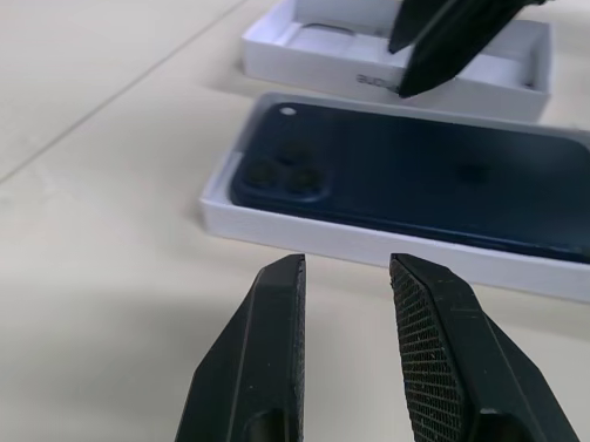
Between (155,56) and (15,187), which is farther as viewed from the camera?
(155,56)

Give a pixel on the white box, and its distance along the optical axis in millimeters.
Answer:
(446, 251), 173 millimeters

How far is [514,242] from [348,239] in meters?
0.063

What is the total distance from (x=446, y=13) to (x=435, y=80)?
36mm

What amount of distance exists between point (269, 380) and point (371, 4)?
1.018ft

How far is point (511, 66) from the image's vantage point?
30.1 cm

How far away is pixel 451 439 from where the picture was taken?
0.202ft

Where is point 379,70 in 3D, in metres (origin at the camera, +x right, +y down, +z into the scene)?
(0.049, -0.087, 0.267)

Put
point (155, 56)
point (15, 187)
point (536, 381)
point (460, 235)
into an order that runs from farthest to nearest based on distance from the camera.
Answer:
point (155, 56) > point (15, 187) > point (460, 235) > point (536, 381)

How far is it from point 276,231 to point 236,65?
0.167 meters

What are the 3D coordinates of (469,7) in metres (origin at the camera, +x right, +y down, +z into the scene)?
(0.078, -0.095, 0.204)

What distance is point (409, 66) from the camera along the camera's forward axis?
23.1 centimetres

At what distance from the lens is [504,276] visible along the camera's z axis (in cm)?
17.6

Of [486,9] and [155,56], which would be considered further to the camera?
[155,56]

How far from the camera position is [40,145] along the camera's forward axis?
0.843 feet

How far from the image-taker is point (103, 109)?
0.279m

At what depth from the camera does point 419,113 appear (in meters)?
0.231

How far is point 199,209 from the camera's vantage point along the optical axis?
0.217 metres
